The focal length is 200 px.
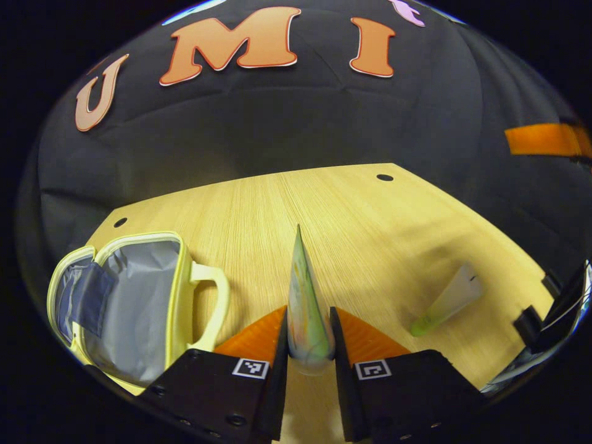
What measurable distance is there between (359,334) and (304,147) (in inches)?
23.45

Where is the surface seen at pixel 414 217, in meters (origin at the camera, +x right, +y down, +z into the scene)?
(0.268, -0.013, 0.389)

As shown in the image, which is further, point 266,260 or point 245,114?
point 245,114

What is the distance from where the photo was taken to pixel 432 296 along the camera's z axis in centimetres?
21.9

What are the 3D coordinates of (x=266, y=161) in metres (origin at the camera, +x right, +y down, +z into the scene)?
(-0.097, -0.216, 0.594)

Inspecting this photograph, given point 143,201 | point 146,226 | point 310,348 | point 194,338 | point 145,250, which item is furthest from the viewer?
point 143,201

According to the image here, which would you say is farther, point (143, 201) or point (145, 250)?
point (143, 201)

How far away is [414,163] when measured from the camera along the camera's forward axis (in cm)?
70.2

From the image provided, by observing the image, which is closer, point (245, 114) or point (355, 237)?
point (355, 237)

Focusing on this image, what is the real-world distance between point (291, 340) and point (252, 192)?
508 millimetres

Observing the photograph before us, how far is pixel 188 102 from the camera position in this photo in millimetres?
389

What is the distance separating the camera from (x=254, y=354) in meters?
0.08

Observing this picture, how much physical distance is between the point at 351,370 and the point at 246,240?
333 mm

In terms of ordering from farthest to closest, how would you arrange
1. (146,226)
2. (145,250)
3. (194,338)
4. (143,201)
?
(143,201), (146,226), (145,250), (194,338)

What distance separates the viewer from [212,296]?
0.25m

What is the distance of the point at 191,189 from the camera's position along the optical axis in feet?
2.02

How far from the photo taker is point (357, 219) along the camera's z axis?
1.310 ft

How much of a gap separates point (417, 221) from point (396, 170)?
0.35 meters

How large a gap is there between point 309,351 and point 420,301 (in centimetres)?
21.8

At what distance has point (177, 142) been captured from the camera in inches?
18.54

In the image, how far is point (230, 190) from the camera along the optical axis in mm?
582

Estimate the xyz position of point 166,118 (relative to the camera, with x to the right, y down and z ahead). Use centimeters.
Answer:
(-38.1, -33.7, 39.9)

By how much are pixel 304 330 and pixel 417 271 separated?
0.25 m
